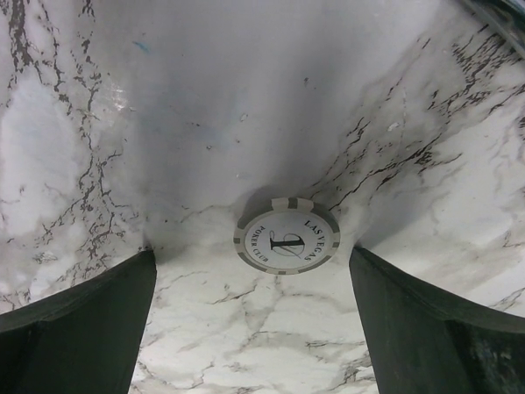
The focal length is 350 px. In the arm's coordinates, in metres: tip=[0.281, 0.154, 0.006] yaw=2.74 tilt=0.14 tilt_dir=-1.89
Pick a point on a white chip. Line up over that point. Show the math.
White chip: pixel (287, 239)
Spot straight below the gripper: (253, 257)
Gap right in the image: about 0.014 m
Gap up in the image: about 0.011 m
Image right, in the arm's axes = (cos(yaw), sin(yaw)) = (cos(2.74), sin(2.74)) = (-0.920, 0.391)
Image up, in the arm's axes = (-sin(yaw), cos(yaw)) = (-0.391, -0.920)
Move = gap right * image right + gap up * image up = 0.014 * (-0.920, 0.391) + 0.011 * (-0.391, -0.920) = (-0.017, -0.005) m
Goal = tip + move = (0.281, 0.154) + (-0.017, -0.005) = (0.264, 0.149) m
Length of the move = sqrt((-0.017)^2 + (-0.005)^2) = 0.018 m
Lined up before the move (within 0.02 m)? 0.018 < 0.02, so yes
